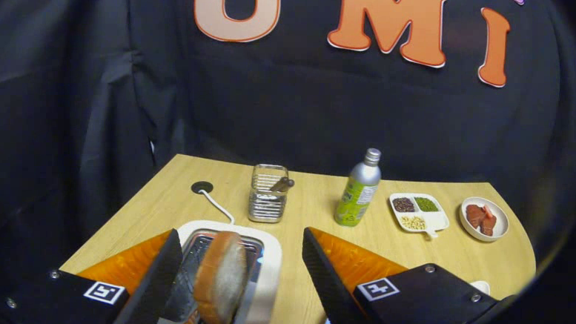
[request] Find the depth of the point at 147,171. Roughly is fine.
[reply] The depth is 87 centimeters.
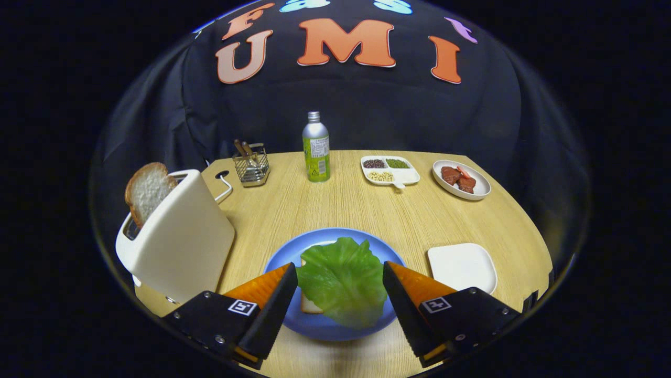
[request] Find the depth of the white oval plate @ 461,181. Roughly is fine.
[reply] The depth is 41 centimeters.
